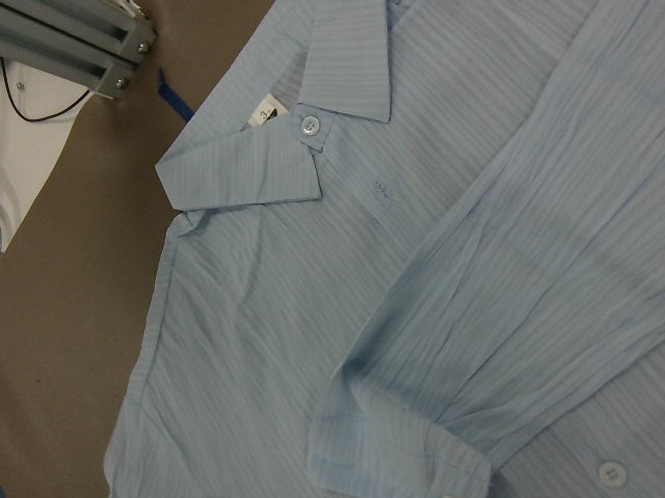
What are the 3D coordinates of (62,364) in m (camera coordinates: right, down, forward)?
(-0.237, 0.103, 0.419)

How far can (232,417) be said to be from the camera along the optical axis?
34.0 cm

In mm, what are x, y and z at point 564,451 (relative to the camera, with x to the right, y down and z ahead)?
(117, 104, 244)

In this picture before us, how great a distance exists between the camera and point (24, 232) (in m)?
0.443

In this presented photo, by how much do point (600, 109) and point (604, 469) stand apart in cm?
18.0

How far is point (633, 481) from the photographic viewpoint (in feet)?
0.764

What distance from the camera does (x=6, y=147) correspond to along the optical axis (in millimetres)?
626

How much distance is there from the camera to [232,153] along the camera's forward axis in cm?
34.0

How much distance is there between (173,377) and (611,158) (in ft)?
1.058

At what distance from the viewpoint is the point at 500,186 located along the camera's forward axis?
10.33 inches

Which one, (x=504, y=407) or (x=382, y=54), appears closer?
(x=504, y=407)

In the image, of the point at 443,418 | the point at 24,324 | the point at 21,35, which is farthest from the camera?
the point at 24,324

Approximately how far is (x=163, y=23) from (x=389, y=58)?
7.45 inches

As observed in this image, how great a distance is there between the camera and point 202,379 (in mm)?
352

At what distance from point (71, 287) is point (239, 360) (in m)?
0.185

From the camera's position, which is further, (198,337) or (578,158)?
(198,337)

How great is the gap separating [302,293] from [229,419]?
10.9 cm

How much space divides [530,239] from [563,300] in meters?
0.035

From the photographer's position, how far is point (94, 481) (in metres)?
0.401

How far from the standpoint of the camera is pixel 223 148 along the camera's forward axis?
13.47 inches

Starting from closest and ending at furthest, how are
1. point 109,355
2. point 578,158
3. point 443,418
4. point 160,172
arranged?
point 578,158 < point 443,418 < point 160,172 < point 109,355

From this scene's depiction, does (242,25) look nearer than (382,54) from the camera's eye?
No

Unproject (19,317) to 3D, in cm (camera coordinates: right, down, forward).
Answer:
(-29.3, 6.6, 44.6)
